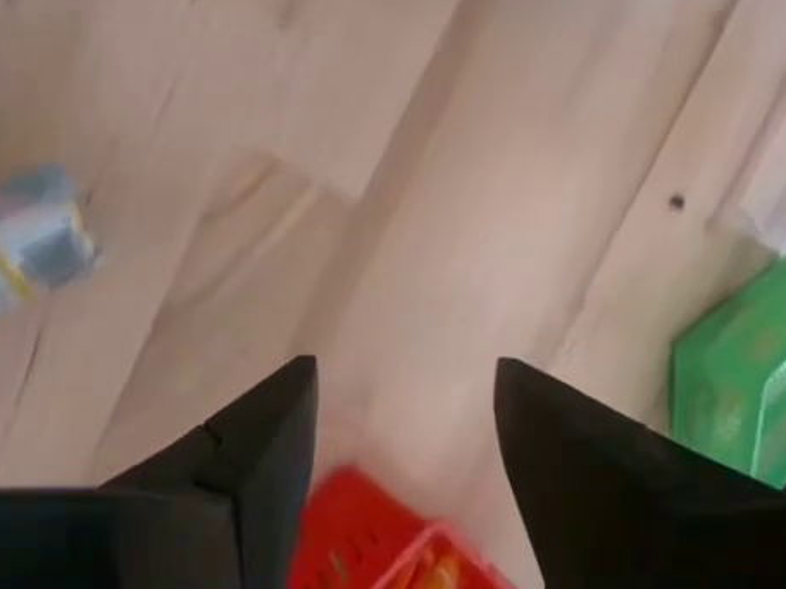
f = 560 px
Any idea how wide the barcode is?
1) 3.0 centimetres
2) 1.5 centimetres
2)
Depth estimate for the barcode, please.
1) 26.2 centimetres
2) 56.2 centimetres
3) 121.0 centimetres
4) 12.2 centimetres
4)
